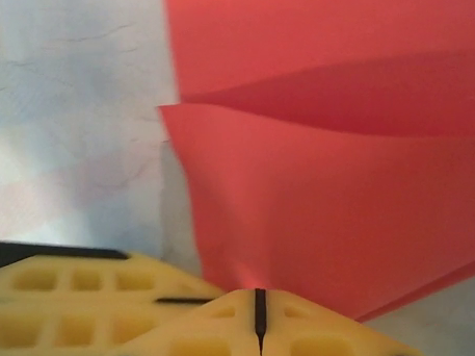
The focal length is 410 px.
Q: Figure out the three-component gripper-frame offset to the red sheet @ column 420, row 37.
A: right: 2.5 cm, up: 6.1 cm and back: 0.1 cm
